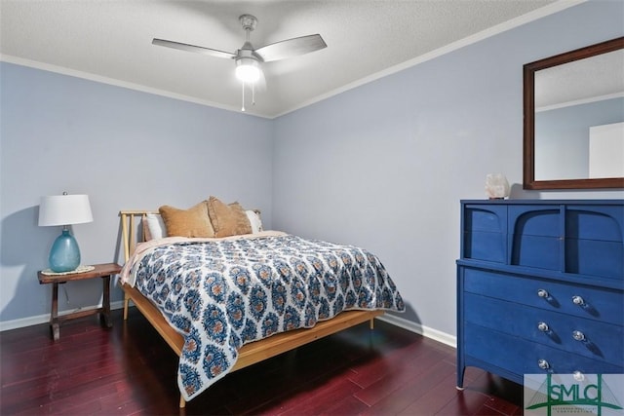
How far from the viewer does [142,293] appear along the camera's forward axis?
8.24ft

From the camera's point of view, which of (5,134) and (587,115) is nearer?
(587,115)

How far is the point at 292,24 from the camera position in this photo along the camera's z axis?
91.0 inches

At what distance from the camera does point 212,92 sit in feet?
12.1

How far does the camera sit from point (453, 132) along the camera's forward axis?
2578 millimetres

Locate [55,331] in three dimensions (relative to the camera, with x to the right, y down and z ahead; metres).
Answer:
(-2.22, 1.07, 2.65)

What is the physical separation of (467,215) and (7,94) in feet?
13.3

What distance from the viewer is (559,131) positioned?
201 centimetres

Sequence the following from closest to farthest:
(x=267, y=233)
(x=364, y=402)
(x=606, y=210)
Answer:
(x=606, y=210) < (x=364, y=402) < (x=267, y=233)

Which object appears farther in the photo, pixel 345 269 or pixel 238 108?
pixel 238 108

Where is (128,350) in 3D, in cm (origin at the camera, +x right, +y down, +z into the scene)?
(-147, 114, 245)

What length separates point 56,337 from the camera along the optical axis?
8.61 ft

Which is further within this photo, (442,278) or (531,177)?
(442,278)

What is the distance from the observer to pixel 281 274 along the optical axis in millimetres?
2082

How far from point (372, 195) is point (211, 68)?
2084mm

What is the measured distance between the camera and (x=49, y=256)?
284cm

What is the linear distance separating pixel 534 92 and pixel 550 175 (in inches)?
23.6

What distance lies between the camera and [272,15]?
7.16 ft

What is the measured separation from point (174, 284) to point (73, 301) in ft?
6.50

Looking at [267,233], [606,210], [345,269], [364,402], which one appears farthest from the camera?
[267,233]

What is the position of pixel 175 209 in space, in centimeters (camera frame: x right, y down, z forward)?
(-152, 2, 342)

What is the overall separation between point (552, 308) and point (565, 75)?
1.51 meters

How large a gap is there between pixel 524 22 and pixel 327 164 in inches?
87.2
